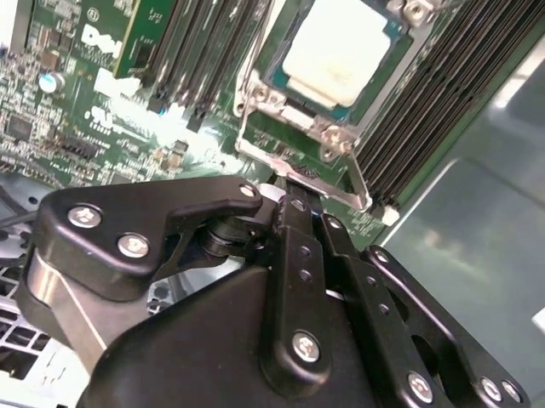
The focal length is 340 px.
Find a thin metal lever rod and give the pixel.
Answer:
(341, 191)

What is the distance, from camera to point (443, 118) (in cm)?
18.9

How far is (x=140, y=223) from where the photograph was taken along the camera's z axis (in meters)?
0.076

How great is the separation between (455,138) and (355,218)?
76mm

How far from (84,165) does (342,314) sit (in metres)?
0.174

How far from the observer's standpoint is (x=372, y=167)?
0.199 meters

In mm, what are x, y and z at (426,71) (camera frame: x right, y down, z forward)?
(82, -69, 177)

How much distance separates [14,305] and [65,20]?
0.163 meters

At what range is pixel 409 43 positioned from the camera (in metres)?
0.170

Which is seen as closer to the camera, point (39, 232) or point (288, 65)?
point (39, 232)

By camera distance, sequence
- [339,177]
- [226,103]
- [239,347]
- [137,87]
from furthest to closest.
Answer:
[339,177] → [226,103] → [137,87] → [239,347]

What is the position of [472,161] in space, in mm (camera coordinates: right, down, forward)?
(110, -22, 183)

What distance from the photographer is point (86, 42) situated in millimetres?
165

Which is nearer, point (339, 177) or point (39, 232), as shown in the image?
point (39, 232)

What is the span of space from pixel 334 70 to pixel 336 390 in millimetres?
147

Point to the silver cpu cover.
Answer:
(274,164)

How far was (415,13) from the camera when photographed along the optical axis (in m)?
0.160

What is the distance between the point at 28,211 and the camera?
20.0 cm

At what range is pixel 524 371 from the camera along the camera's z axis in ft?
0.393
